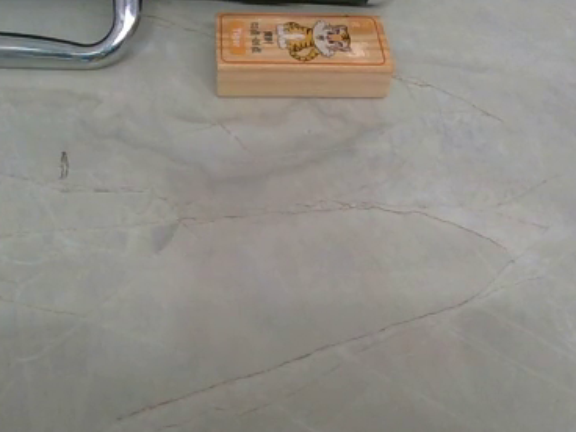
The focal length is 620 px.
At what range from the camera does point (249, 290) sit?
0.168 metres

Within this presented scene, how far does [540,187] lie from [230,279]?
106 mm

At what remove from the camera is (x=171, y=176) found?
18.9 centimetres

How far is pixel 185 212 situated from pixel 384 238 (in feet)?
0.194

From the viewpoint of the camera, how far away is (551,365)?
0.534 ft

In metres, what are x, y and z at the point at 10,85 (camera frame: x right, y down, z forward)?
(-0.094, -0.044, 0.206)

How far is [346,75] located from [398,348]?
0.096m

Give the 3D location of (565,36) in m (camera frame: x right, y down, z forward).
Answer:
(0.113, -0.073, 0.249)

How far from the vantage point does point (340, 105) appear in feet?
0.702

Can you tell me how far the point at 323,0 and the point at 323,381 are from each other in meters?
0.150

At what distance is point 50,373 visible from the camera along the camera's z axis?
15.0 cm

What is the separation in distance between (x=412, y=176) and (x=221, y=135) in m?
0.063

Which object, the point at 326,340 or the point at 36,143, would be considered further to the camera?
the point at 36,143

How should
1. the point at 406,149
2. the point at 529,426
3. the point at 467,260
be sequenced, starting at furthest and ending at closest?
the point at 406,149, the point at 467,260, the point at 529,426

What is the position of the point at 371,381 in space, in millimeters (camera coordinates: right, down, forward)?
(21, 42, 156)

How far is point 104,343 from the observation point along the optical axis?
155 mm

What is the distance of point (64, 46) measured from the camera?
209 mm

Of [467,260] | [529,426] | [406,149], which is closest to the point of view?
[529,426]

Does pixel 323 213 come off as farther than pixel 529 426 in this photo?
Yes

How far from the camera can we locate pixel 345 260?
6.96 inches

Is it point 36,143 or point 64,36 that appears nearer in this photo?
point 36,143

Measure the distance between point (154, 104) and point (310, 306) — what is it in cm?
9.0

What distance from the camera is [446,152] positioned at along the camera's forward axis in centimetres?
20.5
